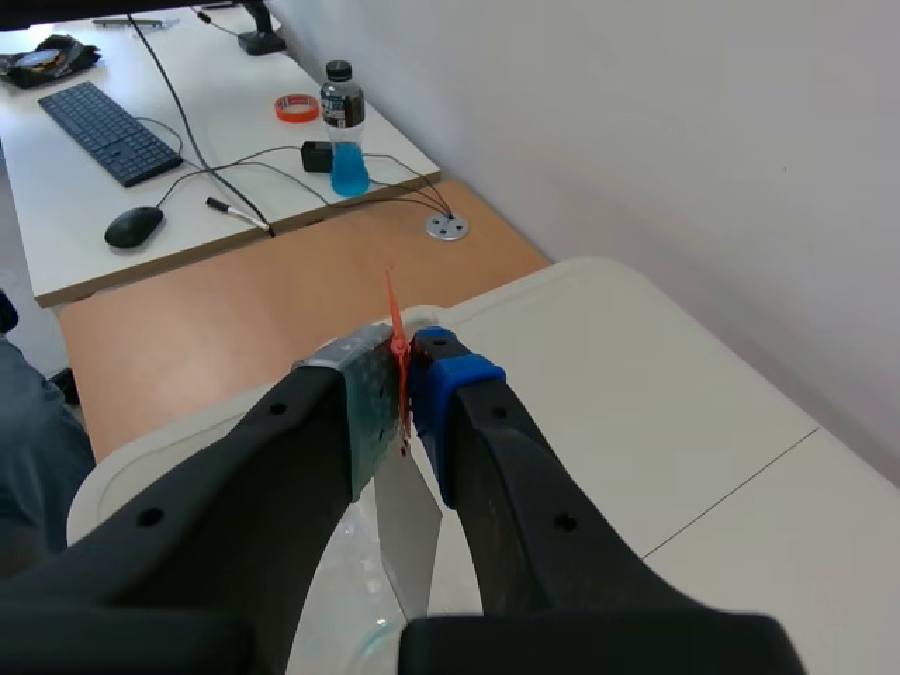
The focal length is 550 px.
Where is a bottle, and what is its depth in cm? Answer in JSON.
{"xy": [342, 94], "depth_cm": 85.2}
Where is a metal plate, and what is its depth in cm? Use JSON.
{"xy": [445, 228], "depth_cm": 95.2}
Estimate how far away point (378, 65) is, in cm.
114.2
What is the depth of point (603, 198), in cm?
75.0
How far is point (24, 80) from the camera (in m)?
1.179
